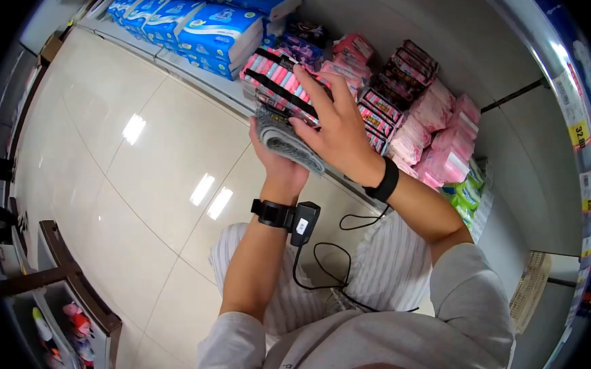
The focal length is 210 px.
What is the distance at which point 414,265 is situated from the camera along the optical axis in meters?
0.359

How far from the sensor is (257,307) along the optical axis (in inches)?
11.84

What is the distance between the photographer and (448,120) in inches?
17.89

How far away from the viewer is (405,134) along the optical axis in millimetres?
536

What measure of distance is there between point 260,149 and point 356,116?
146 millimetres

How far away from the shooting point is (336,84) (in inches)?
9.53

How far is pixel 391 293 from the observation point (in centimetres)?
38.0

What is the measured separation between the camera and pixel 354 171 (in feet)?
0.912

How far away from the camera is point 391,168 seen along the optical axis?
10.91 inches

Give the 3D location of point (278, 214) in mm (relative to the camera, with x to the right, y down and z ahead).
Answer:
(-25, 45, 312)

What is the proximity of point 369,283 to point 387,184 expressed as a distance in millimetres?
276

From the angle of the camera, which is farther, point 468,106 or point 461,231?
point 468,106

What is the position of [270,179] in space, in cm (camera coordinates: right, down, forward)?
(-3.7, -0.8, 31.5)

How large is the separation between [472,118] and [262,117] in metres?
0.593

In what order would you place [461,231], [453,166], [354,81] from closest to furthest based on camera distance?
1. [461,231]
2. [453,166]
3. [354,81]

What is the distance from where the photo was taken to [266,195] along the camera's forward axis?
0.319m

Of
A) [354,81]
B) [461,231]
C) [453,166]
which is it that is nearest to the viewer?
[461,231]

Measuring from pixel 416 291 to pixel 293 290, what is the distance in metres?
0.273

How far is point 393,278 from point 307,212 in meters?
0.262

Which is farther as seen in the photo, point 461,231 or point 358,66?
point 358,66

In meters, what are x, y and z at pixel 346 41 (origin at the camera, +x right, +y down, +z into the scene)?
(0.162, -0.464, 0.543)

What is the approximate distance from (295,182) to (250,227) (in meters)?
0.099
